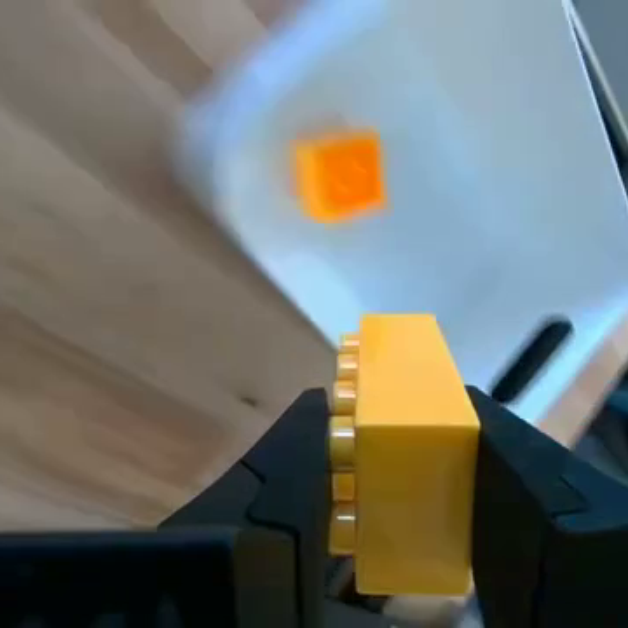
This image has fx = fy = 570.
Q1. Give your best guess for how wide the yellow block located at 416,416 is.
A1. 1.8cm

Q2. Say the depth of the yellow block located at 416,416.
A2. 8.7cm

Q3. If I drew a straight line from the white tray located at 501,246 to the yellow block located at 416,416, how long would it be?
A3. 25.8cm

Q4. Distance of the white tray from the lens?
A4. 32.5cm

